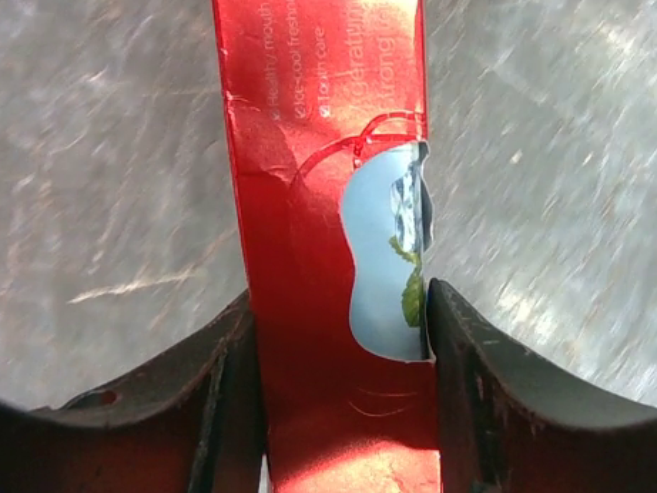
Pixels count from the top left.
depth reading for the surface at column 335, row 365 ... 0.124 meters
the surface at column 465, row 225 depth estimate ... 0.217 meters
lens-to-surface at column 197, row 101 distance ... 0.225 meters
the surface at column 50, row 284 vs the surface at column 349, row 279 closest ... the surface at column 349, row 279
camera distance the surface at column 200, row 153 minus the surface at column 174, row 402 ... 0.158 meters
